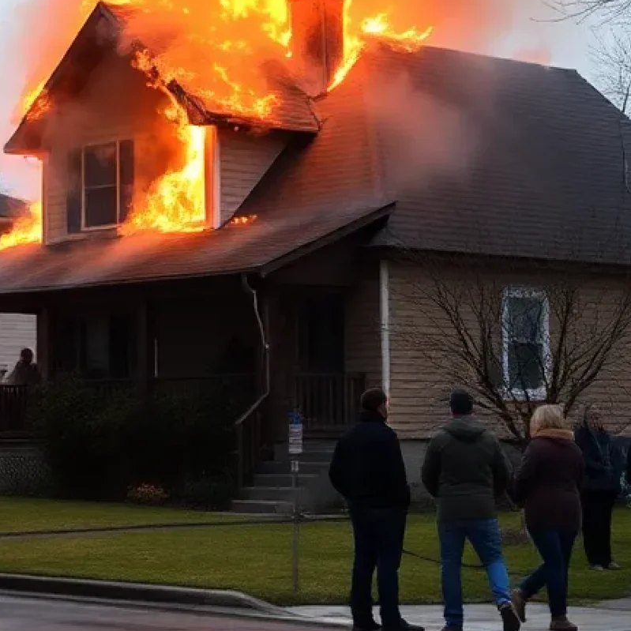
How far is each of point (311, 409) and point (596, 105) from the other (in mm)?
10030

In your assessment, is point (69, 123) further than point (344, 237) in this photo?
Yes

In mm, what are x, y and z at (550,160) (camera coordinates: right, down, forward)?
(3942, -2595, 32493)

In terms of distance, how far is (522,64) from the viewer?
35.0 meters

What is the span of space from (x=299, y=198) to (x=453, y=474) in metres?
15.8

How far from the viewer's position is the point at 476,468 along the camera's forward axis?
47.0 feet

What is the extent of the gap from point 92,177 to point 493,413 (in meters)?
8.44

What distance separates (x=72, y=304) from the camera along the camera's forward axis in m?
31.4

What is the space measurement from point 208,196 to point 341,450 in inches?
637

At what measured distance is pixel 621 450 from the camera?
2840 cm

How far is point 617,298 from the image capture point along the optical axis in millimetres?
29751

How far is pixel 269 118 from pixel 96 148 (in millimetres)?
3658

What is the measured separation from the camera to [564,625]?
14639 mm

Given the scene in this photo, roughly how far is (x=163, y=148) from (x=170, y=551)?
11.9 m

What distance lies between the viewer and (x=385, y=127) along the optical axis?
1202 inches

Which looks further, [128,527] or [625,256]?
[625,256]

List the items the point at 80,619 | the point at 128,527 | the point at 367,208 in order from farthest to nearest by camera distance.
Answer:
the point at 367,208 → the point at 128,527 → the point at 80,619

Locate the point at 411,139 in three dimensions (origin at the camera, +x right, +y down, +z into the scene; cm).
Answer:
(153, -279, 3065)

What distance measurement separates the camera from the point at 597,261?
29.2 metres

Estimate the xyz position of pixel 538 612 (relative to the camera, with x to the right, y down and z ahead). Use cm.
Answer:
(185, 245, 1624)

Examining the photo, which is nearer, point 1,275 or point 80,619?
point 80,619

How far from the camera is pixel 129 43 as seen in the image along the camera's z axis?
3062 cm

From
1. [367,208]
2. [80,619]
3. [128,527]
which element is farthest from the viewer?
[367,208]
